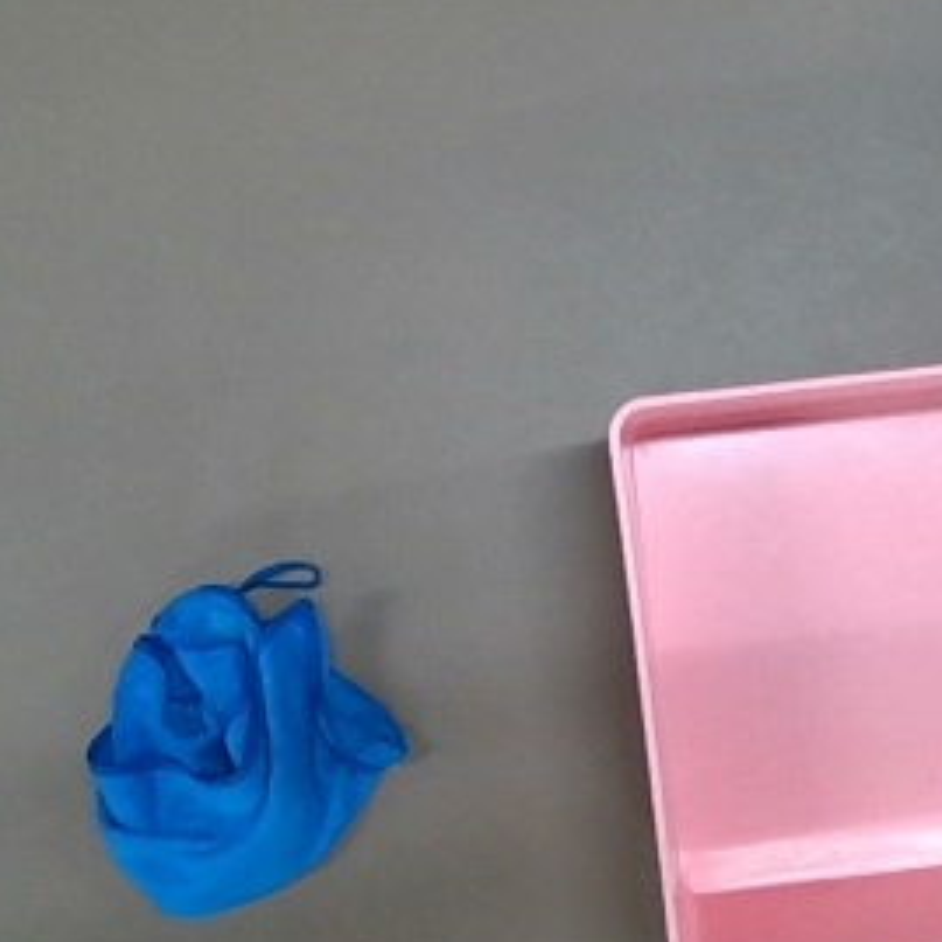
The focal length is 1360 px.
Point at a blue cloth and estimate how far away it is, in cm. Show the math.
Pixel: (239, 758)
Endpoints: (162, 612), (299, 873)
Size in pixels = sqrt((299 - 162)**2 + (873 - 612)**2) = 295 px
True size ~ 13.3 cm
Depth = focal length * true size / size in pixels = 1360 * 13.3 / 295 = 61.3 cm
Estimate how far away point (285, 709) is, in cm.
59.7
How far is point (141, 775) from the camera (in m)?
0.606
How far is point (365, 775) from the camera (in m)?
0.626
